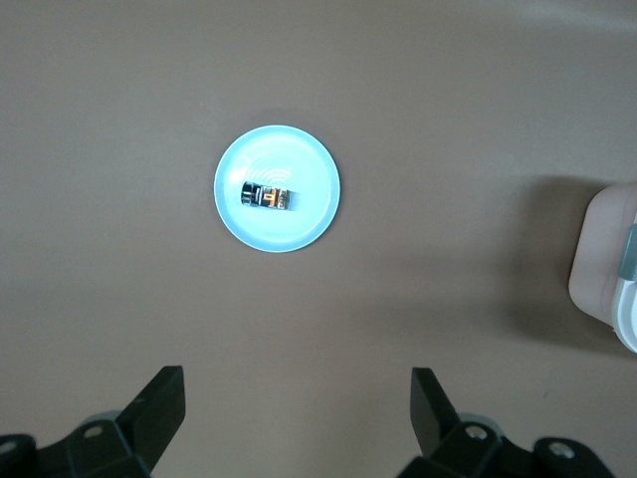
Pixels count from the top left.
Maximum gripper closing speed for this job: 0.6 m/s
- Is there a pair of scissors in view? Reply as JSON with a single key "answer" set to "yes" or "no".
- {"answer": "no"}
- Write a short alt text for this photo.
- A small battery-like cylinder rests on a round light blue dish between two black gripper fingers, with a pale container at the right edge.
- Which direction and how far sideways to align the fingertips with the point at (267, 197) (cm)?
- 7 centimetres to the left
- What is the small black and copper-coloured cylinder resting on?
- a round light blue dish
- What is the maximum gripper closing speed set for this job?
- 0.6 m/s
